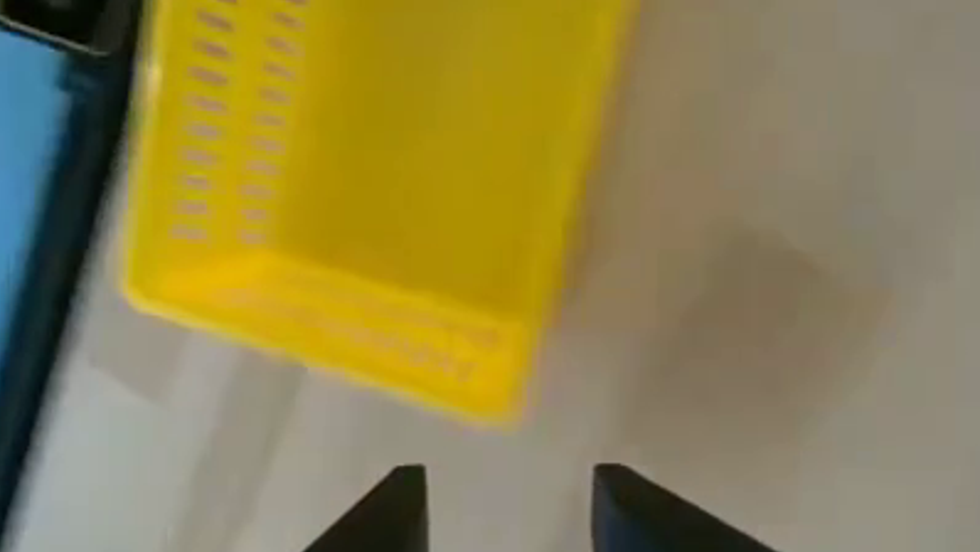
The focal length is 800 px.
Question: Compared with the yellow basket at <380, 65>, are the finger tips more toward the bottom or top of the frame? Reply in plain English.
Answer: The finger tips are nearer the bottom of the frame than the yellow basket at <380, 65>.

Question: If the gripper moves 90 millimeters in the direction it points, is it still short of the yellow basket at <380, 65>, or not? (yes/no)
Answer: yes

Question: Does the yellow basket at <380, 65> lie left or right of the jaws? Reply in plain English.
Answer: The yellow basket at <380, 65> lies to the gripper's left.

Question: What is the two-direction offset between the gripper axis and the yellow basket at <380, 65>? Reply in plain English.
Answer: The sideways and vertical offset from the gripper's axis to the yellow basket at <380, 65> is 31 millimeters left and 58 millimeters up.

